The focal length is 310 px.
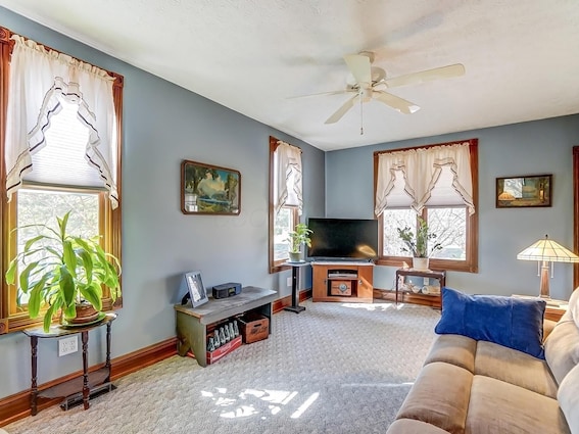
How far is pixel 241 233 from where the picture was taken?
12.6 ft

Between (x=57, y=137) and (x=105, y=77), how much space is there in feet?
2.07

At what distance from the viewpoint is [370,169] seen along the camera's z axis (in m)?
5.36

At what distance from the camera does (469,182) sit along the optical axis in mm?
4509

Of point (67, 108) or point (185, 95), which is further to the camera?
point (185, 95)

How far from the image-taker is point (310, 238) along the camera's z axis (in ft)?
16.6

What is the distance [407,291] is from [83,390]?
4.34 meters

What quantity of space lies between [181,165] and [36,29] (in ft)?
4.71

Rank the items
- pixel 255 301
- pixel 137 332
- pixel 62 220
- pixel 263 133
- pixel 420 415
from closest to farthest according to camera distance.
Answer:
1. pixel 420 415
2. pixel 62 220
3. pixel 137 332
4. pixel 255 301
5. pixel 263 133

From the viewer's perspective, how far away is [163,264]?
2.90 metres

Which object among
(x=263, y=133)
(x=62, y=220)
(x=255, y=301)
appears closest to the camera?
(x=62, y=220)

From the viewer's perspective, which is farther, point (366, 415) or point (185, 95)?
point (185, 95)

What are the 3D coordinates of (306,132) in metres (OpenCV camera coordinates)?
(0.26, -1.28, 4.63)

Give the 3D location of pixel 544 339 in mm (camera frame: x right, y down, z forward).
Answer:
(1696, 816, 2102)

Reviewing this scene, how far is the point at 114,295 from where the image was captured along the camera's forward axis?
91.7 inches

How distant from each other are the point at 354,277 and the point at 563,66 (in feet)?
11.1

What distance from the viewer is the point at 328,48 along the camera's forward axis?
2.37 metres

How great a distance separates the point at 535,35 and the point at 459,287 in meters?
3.43

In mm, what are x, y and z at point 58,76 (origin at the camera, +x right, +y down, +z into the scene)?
(-1652, -1008, 2120)

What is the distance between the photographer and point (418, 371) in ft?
8.83

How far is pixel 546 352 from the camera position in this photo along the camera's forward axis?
190 cm

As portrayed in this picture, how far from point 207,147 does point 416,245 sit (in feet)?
11.3
